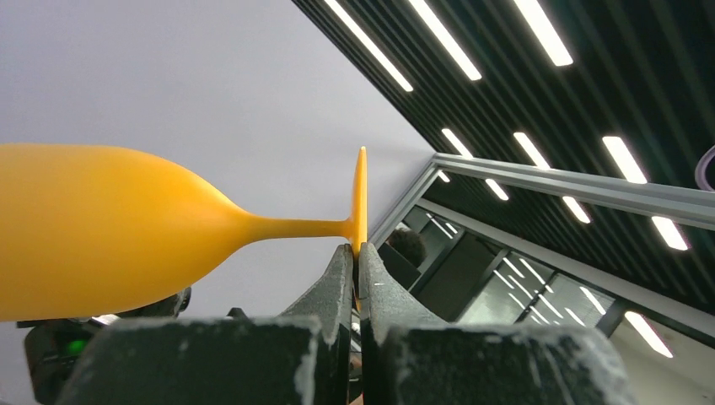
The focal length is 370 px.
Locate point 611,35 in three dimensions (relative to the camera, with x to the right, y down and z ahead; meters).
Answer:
(1.135, -0.771, 1.649)

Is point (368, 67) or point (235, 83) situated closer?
point (235, 83)

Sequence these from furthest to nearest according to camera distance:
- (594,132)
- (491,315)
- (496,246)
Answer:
(496,246) → (491,315) → (594,132)

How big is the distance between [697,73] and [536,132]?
3.578 ft

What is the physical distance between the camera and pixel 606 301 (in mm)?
3905

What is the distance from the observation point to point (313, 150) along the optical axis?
31.77 inches

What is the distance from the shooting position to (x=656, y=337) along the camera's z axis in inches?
139.75

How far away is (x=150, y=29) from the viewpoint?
660 mm

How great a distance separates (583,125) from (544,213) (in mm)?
1781

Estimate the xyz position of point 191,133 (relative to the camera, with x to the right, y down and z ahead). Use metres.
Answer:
(-0.341, -0.139, 0.720)

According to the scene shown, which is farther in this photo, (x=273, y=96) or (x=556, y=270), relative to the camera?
(x=556, y=270)

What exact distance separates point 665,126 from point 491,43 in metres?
1.022

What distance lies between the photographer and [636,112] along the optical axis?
1.908 meters

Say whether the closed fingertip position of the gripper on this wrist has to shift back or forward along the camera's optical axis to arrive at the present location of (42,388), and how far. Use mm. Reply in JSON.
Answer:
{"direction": "forward", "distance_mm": 179}

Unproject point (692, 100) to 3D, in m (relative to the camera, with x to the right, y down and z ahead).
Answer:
(1.511, -0.472, 1.658)

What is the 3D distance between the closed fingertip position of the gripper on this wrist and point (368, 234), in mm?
744

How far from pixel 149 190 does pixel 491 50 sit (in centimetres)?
245.7

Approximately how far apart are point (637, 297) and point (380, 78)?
3374 mm

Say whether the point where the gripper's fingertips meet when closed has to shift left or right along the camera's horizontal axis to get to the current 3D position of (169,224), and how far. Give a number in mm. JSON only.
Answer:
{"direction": "left", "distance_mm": 76}

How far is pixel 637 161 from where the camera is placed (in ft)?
7.151

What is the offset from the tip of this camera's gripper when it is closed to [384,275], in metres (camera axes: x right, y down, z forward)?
(0.008, 0.002, -0.046)

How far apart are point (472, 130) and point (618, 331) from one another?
2.691 m

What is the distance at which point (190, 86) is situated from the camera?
0.701 m

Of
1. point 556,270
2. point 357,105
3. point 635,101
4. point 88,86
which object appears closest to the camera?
point 88,86

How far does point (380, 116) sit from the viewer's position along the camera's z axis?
2.763 ft

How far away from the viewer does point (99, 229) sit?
13.4 centimetres

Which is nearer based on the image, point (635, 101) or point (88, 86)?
point (88, 86)
